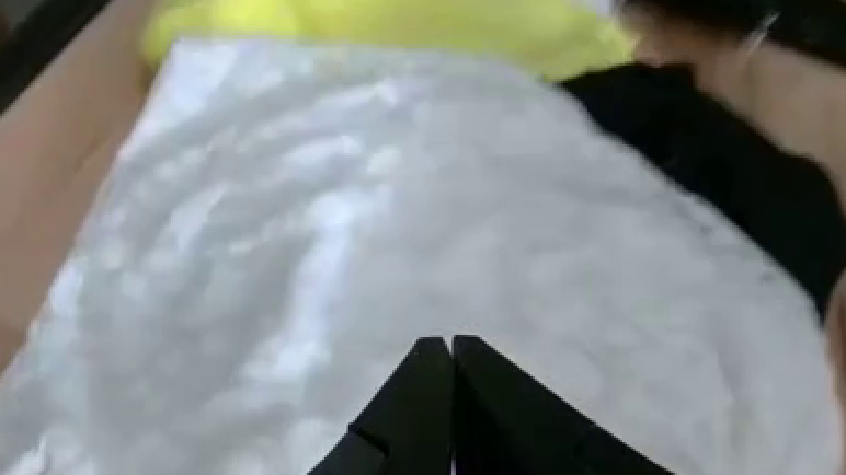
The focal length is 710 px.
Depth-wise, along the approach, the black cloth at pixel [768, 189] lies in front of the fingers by 0.25 m.
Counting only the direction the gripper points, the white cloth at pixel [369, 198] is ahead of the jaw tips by 0.18 m.
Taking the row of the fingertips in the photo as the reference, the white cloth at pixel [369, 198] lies above it.
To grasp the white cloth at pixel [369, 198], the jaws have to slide left.
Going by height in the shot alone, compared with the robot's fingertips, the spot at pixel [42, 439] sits lower.
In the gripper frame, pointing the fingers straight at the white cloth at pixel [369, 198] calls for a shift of 0.02 m left and 0.03 m down.
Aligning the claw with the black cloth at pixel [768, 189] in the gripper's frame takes 0.18 m right and 0.05 m down.
